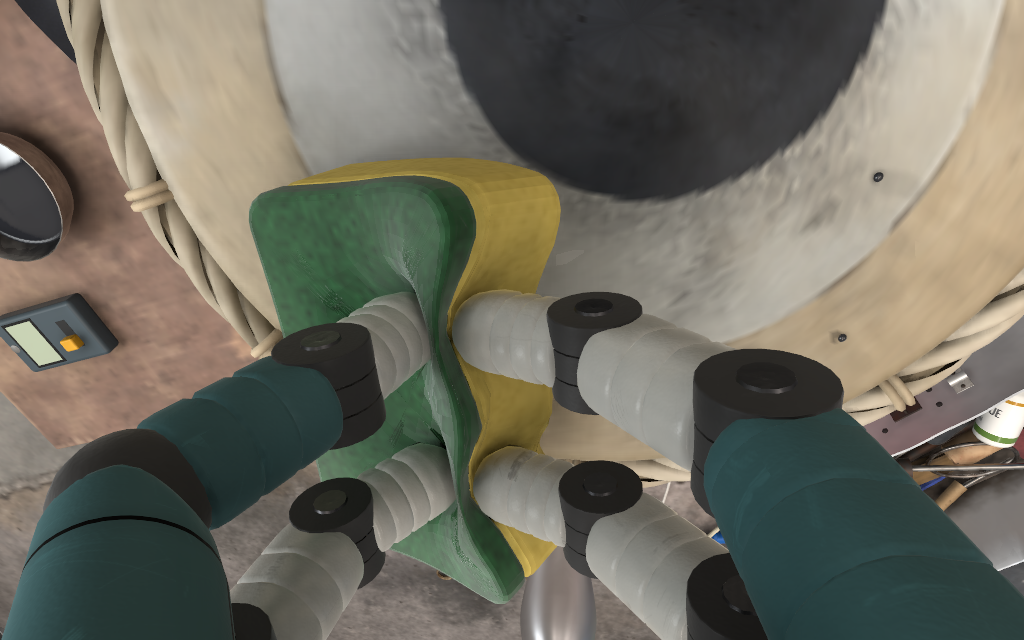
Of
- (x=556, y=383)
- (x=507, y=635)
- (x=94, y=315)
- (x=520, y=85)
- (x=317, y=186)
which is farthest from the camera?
(x=507, y=635)

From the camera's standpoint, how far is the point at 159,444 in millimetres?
80

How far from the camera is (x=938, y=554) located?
0.052 metres

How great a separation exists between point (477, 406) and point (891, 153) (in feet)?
0.389

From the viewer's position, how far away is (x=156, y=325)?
67.4cm

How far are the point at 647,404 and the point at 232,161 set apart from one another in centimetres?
12.5

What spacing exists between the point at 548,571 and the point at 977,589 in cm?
66.0

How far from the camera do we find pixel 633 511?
0.113 m

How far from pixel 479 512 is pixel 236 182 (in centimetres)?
10.2

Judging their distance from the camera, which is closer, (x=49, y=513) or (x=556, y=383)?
(x=49, y=513)

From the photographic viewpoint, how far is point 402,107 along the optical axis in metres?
0.152

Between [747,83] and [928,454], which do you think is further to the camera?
[928,454]

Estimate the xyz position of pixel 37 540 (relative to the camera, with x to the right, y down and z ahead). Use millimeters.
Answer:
(-50, 23, 66)

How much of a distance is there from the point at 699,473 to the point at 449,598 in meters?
0.939

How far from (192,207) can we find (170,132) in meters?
0.019

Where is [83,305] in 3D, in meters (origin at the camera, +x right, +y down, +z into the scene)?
(-0.447, -0.015, 0.656)

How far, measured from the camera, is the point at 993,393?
53.0 centimetres

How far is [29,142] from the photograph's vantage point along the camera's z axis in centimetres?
56.8

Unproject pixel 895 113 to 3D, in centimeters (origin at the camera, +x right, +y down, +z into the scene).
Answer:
(9.2, -4.9, 15.0)

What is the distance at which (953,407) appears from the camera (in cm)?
55.0

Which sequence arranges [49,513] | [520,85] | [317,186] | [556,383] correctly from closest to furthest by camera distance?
[49,513] < [556,383] < [317,186] < [520,85]

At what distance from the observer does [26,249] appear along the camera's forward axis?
23.52 inches

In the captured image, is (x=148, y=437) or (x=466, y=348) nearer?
(x=148, y=437)
